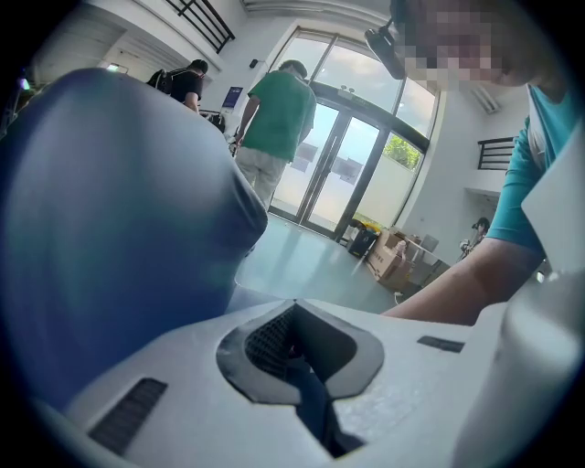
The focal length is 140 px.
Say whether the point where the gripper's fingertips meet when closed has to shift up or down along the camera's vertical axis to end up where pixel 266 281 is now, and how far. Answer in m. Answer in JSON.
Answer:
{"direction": "down", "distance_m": 0.373}

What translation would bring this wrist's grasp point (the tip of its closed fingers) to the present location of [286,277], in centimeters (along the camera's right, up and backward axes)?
(-8.5, -38.6, -117.5)

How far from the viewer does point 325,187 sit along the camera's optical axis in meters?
2.522

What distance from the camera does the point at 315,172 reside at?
244.9 cm

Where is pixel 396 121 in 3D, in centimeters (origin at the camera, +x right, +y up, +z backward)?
(197.2, 215.3, -187.9)

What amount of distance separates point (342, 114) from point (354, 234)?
7.516 feet

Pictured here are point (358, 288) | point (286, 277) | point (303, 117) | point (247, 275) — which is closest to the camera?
point (303, 117)

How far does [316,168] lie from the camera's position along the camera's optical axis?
2.424m

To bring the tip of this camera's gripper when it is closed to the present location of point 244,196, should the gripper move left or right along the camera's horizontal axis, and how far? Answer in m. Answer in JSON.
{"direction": "left", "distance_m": 0.119}

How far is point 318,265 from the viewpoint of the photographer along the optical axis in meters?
1.705

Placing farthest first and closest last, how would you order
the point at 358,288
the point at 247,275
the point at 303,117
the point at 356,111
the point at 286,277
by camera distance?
the point at 356,111, the point at 358,288, the point at 286,277, the point at 247,275, the point at 303,117

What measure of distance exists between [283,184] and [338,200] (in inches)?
43.66

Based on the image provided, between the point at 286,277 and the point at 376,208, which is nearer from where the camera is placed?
the point at 286,277

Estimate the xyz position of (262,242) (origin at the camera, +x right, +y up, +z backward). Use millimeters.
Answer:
(-395, -136, -1686)

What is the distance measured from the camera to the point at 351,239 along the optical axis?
8.386 feet

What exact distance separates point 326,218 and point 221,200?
260.7 cm

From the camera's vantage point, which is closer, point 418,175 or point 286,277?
point 286,277

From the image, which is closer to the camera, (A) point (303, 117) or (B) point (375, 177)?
(A) point (303, 117)

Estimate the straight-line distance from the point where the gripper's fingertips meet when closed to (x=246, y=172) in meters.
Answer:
1.040

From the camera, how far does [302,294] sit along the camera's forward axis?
1.157 metres

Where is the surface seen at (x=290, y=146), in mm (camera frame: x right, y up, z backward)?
(-32, 619, -911)

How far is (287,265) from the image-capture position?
4.814 ft

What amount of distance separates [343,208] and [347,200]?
0.182 meters

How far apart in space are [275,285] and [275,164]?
0.983 metres

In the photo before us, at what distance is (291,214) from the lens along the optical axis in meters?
2.751

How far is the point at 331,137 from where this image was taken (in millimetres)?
2215

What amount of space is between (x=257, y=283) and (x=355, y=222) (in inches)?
80.86
